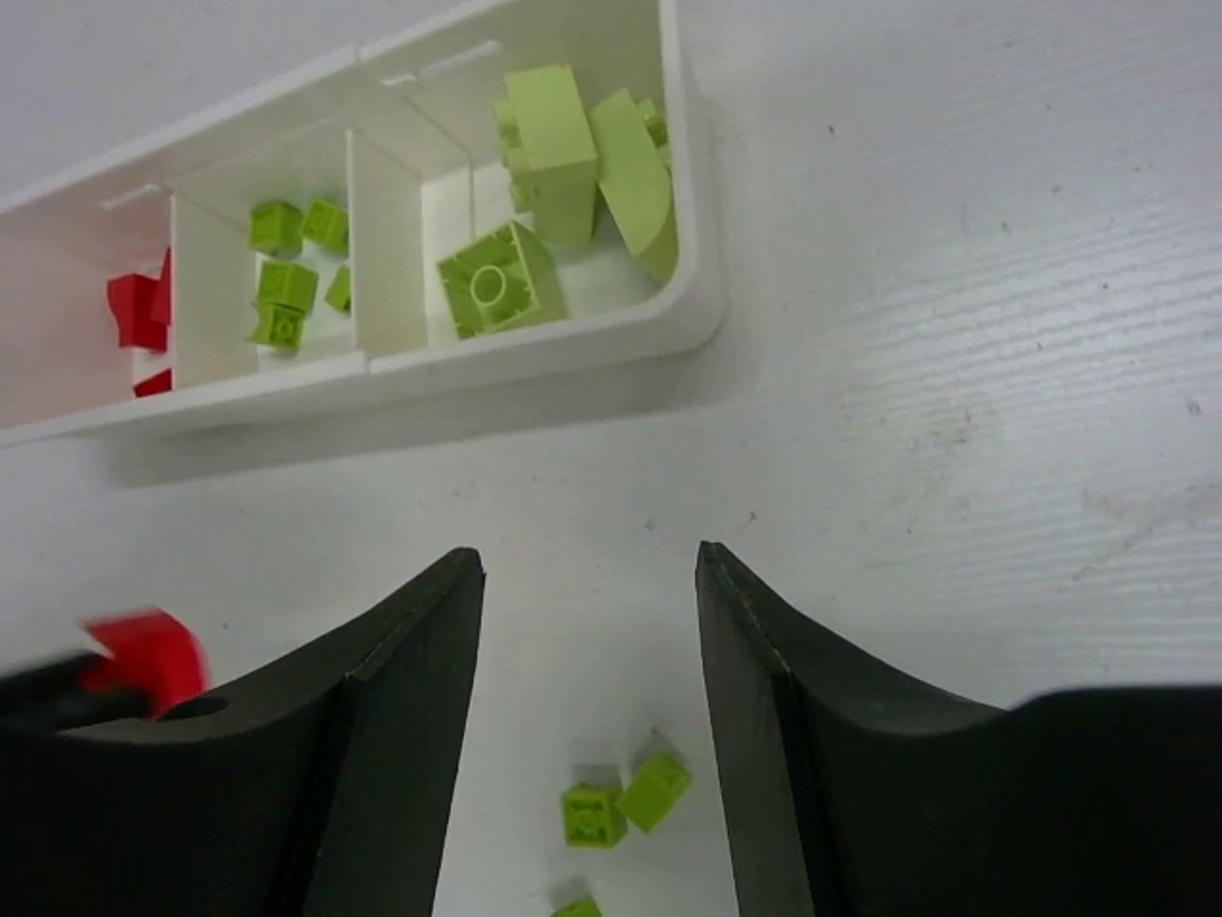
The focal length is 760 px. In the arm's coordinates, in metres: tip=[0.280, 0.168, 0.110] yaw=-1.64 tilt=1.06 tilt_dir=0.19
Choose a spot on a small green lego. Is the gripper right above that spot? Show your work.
Small green lego: at (659, 782)
Going straight down, the gripper lands at: (723, 560)
Offset right in the image ≈ -0.018 m
Offset up in the image ≈ -0.063 m
Image right, in the arm's axes = (cos(yaw), sin(yaw)) = (cos(-1.64), sin(-1.64)) = (-0.069, -0.998)
Image up, in the arm's axes = (-sin(yaw), cos(yaw)) = (0.998, -0.069)
Move = offset right · image right + offset up · image up = -0.018 · (-0.069, -0.998) + (-0.063) · (0.998, -0.069) = (-0.062, 0.022) m
Goal = tip + move = (0.280, 0.168) + (-0.062, 0.022) = (0.218, 0.190) m
Distance to move = √((-0.062)² + 0.022²) = 0.066 m
Lined up (within 0.02 m)? 0.066 ≥ 0.02, so no
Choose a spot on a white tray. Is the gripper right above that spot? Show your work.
White tray: at (384, 125)
Going straight down, the gripper lands at: (723, 560)
Offset right in the image ≈ -0.097 m
Offset up in the image ≈ 0.144 m
Image right, in the arm's axes = (cos(yaw), sin(yaw)) = (cos(-1.64), sin(-1.64)) = (-0.069, -0.998)
Image up, in the arm's axes = (-sin(yaw), cos(yaw)) = (0.998, -0.069)
Move = offset right · image right + offset up · image up = -0.097 · (-0.069, -0.998) + 0.144 · (0.998, -0.069) = (0.150, 0.087) m
Goal = tip + move = (0.280, 0.168) + (0.150, 0.087) = (0.430, 0.255) m
Distance to move = √(0.150² + 0.087²) = 0.173 m
Lined up (within 0.02 m)? 0.173 ≥ 0.02, so no
